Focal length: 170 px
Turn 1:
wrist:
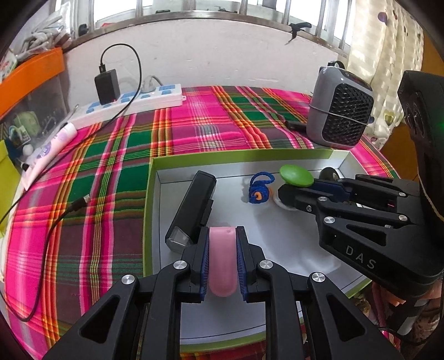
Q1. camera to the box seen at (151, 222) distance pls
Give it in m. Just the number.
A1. 0.114

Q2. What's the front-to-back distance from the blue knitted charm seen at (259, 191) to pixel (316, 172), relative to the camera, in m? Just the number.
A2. 0.046

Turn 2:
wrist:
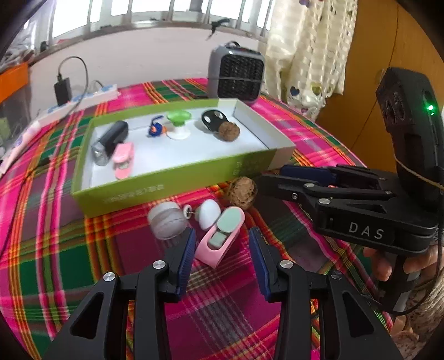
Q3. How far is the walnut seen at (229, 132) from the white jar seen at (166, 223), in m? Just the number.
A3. 0.150

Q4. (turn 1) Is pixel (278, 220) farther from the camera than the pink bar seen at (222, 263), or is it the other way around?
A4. pixel (278, 220)

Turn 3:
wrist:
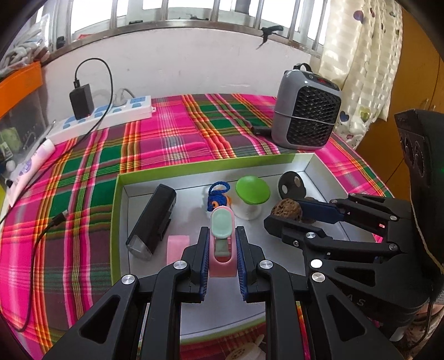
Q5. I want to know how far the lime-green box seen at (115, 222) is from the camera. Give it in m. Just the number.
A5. 0.115

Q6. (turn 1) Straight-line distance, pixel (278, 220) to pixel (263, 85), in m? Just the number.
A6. 0.471

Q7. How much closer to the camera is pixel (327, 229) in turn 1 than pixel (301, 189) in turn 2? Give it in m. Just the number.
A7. 0.030

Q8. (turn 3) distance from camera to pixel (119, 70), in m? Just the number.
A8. 0.307

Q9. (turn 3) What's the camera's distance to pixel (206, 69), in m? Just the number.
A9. 0.399

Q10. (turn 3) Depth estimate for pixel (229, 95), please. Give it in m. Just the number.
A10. 0.414

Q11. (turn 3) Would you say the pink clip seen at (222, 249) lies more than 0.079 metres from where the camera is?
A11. Yes.

